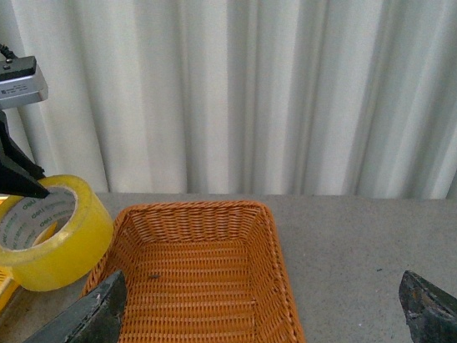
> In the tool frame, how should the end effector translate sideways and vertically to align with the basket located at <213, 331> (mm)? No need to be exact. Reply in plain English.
Move the gripper 27 mm to the left and 258 mm down.
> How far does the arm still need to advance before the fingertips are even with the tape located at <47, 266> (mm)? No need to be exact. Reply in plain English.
145 mm.
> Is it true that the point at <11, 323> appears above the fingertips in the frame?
No.
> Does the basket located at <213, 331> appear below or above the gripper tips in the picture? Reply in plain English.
The basket located at <213, 331> appears below the gripper tips in the picture.
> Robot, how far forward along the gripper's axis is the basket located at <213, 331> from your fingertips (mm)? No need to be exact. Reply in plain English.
I'd say 189 mm.
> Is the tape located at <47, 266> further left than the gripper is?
Yes.
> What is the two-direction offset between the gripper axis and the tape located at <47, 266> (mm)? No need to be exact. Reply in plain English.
To line the gripper up with the tape located at <47, 266> in its own frame, it should move 166 mm to the left and 121 mm down.
